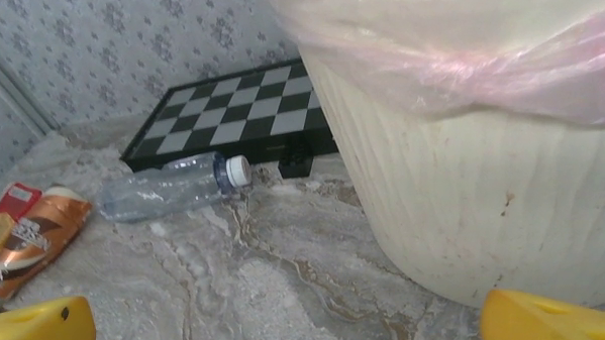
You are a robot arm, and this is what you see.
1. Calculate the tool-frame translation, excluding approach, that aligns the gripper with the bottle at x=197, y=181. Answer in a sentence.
To line the gripper up with the bottle at x=197, y=181 in its own frame, it should move 9.2 centimetres to the left and 12.6 centimetres down.
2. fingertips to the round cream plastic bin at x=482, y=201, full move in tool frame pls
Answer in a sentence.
It's 9.6 centimetres to the right, 2.6 centimetres down and 9.5 centimetres forward.
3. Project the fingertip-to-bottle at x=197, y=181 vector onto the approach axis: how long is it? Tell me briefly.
The bottle at x=197, y=181: 30.8 centimetres.
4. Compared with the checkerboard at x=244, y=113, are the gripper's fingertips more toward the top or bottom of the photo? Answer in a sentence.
The gripper's fingertips are closer to the bottom edge than the checkerboard at x=244, y=113.
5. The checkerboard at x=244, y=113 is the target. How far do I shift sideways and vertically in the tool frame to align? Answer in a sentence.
The alignment correction needed for the checkerboard at x=244, y=113 in the gripper frame is 4.8 centimetres to the left and 8.5 centimetres down.
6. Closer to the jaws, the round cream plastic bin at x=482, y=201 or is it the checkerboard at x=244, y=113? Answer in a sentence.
The round cream plastic bin is nearest.
